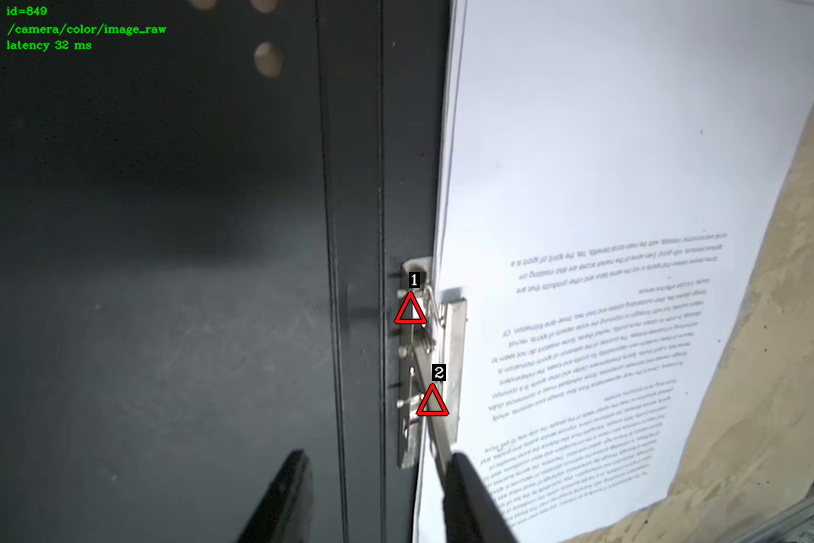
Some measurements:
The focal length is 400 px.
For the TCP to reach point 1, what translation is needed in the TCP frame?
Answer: 1.0cm right, 0.1cm up and 6.7cm forward
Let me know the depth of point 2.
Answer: 16.3cm
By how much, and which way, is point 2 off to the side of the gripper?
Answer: 1.9cm right
